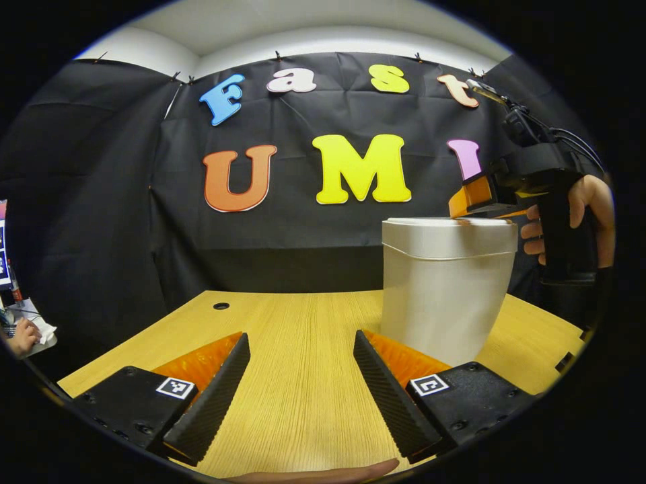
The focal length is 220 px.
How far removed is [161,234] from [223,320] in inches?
19.95

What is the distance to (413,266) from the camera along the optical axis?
248mm

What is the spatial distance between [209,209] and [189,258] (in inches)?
9.04

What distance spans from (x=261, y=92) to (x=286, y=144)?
0.343 meters

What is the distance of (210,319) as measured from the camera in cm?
46.0

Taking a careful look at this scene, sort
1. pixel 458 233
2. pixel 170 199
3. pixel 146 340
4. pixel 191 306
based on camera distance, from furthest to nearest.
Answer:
pixel 170 199
pixel 191 306
pixel 146 340
pixel 458 233

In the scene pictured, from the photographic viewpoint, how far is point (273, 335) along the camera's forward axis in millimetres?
418

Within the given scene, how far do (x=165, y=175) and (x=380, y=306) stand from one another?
940 millimetres

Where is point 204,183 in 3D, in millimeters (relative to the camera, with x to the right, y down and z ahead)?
(-436, -256, 690)

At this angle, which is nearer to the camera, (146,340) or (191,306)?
(146,340)

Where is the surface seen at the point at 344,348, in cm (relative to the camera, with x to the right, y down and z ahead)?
(4.8, 23.8, 37.6)

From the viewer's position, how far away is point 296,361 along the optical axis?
0.332 meters

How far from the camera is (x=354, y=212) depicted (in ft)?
2.307

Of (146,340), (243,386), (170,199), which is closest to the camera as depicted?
(243,386)

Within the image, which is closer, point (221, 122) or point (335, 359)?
point (335, 359)

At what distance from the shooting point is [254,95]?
0.674m

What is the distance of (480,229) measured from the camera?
218 mm

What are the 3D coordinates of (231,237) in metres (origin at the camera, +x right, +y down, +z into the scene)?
(-0.316, -0.019, 0.694)

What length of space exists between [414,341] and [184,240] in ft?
2.635

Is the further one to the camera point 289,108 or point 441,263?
point 289,108

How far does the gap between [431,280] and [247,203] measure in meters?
0.642

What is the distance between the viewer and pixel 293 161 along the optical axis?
0.703m

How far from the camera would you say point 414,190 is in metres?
0.718
